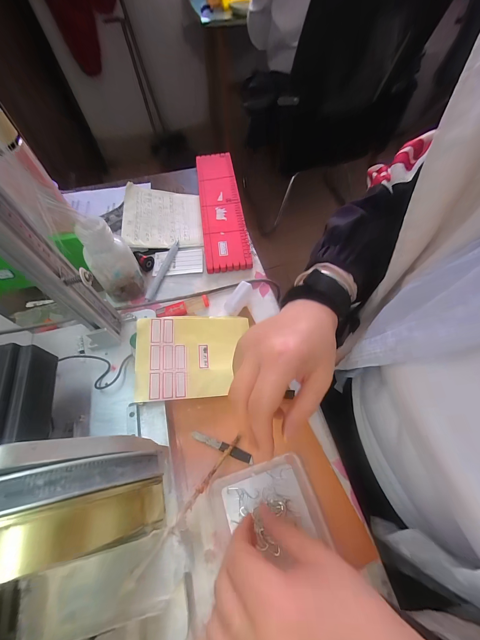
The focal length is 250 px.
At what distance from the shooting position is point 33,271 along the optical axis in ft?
0.724

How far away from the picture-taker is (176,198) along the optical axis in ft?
1.689

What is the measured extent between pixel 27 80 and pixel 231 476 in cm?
154.4

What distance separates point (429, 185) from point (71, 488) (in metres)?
0.294

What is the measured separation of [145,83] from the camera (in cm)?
179.8

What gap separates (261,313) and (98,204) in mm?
430

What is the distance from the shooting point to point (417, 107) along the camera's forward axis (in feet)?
4.686

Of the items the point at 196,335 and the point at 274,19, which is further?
the point at 274,19

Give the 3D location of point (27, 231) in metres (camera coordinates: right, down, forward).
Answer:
(-0.178, -0.074, 0.209)

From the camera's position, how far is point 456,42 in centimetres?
118.2

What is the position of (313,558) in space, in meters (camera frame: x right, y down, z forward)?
(0.055, 0.178, 0.186)

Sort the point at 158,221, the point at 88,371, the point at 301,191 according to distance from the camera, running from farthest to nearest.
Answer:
the point at 301,191, the point at 158,221, the point at 88,371

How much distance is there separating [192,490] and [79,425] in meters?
0.154

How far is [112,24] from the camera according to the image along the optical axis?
1528mm

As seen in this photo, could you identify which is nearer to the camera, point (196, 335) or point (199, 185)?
point (196, 335)

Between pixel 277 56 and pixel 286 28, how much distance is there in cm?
7.0

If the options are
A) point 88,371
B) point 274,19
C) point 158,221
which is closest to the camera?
point 88,371

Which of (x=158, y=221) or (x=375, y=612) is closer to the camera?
(x=375, y=612)

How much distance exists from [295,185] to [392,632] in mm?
1384

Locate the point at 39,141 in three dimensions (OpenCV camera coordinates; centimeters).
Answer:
(-98.9, -88.2, 122.8)

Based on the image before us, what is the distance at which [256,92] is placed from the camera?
82.5cm

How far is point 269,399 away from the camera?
0.186 meters

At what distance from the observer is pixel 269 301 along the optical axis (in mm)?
406
